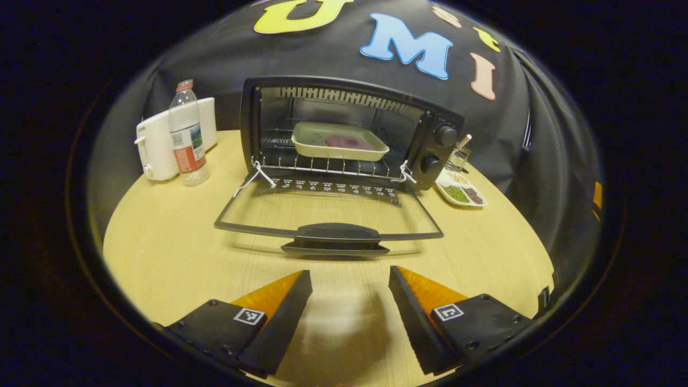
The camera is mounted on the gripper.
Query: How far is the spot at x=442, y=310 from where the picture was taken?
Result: Somewhere near 0.062 metres.
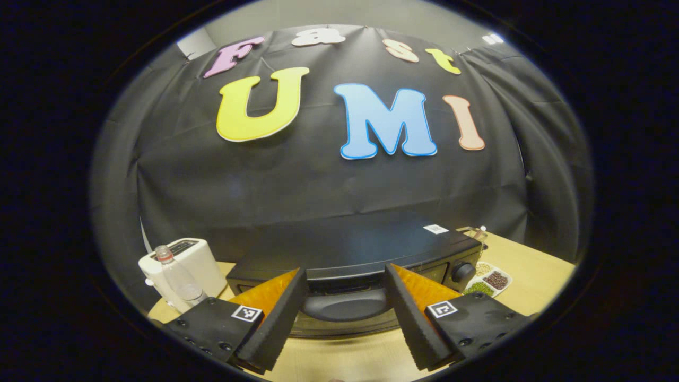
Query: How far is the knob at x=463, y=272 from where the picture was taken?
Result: Somewhere near 0.169 metres.
